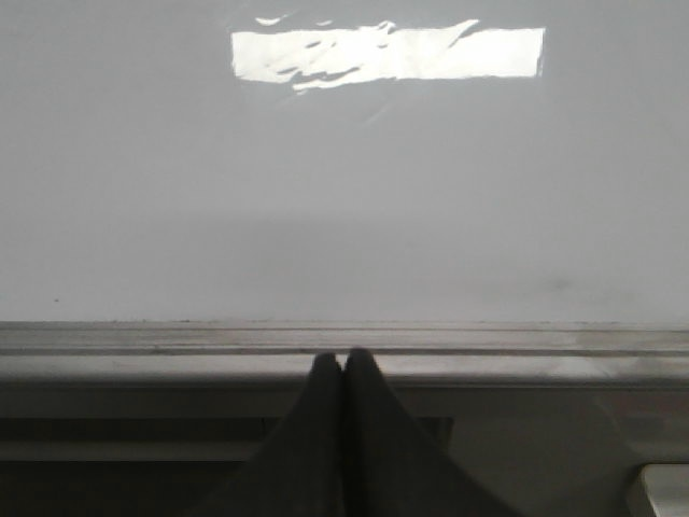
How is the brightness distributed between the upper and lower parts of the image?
The upper part is bright, while the bottom is dark and shadowy.
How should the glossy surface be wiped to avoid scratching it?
Gently, with a soft cloth
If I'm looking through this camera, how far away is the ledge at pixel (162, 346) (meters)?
0.173 metres
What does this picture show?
A glossy pale surface reflecting a bright light, with a horizontal metallic-looking edge below it and dark gripper fingertips at the bottom.
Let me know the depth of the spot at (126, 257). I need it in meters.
0.185 metres
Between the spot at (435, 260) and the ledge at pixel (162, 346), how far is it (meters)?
0.098 metres
